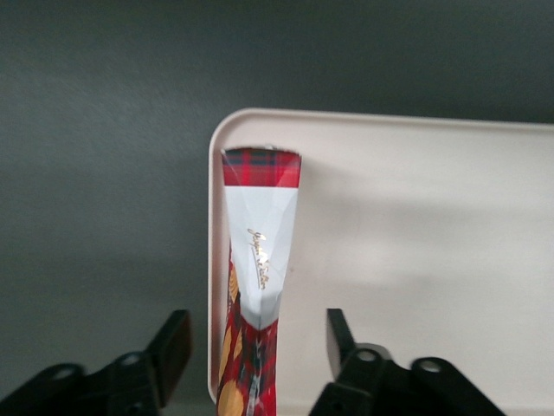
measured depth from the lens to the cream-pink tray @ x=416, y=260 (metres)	0.28
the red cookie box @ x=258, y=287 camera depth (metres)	0.16
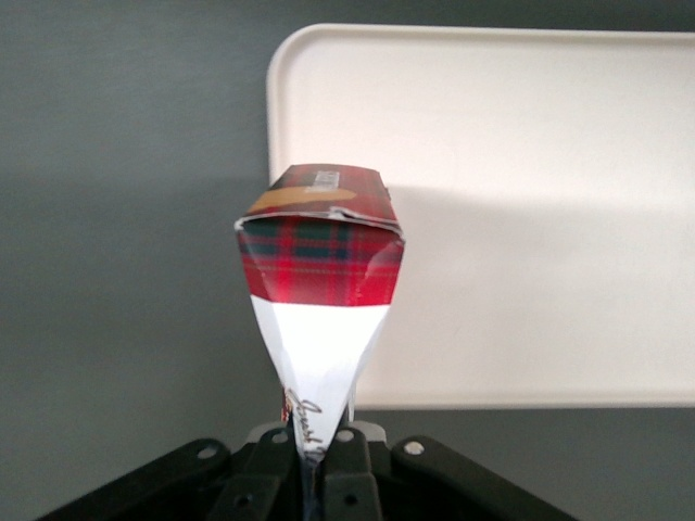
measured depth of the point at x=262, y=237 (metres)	0.11
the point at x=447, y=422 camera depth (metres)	0.34
